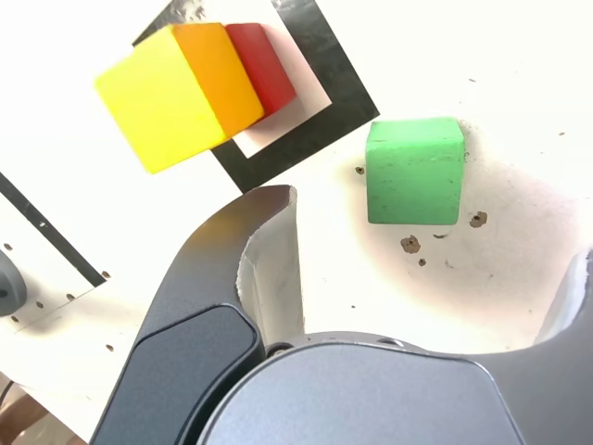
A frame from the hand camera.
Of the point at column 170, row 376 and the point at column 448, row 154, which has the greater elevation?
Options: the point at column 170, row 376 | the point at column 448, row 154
the point at column 170, row 376

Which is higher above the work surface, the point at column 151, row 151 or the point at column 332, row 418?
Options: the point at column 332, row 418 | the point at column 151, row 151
the point at column 332, row 418

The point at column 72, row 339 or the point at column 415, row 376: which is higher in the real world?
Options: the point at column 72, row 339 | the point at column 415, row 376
the point at column 415, row 376

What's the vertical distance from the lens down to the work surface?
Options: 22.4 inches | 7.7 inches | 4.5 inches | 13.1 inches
7.7 inches

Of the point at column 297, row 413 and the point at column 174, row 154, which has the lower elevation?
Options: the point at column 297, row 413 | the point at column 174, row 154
the point at column 174, row 154

